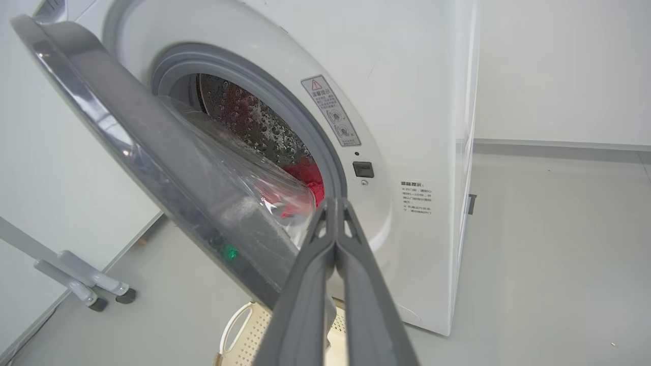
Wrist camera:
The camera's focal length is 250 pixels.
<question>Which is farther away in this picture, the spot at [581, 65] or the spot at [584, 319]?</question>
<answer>spot at [581, 65]</answer>
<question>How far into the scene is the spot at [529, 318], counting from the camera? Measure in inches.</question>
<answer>19.5</answer>
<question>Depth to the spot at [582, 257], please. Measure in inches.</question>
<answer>21.2</answer>
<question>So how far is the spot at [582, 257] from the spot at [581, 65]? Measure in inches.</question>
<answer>17.1</answer>
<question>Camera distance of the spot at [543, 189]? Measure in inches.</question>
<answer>27.5</answer>
